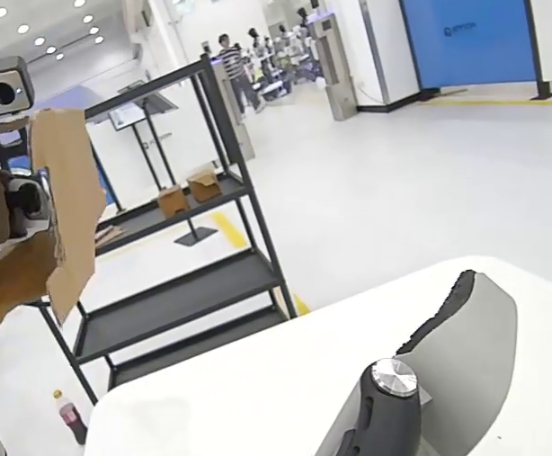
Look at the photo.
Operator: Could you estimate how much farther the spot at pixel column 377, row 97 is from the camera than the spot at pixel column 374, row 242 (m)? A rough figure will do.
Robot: 2.2 m.
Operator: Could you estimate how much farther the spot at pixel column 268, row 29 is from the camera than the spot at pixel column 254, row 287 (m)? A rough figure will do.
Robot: 4.2 m.
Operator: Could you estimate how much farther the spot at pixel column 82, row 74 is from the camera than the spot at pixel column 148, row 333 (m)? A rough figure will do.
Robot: 3.9 m.
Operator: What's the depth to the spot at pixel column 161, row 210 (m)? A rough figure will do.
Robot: 1.4 m.
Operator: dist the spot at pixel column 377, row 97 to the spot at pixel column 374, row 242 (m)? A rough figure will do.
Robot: 2.6 m.
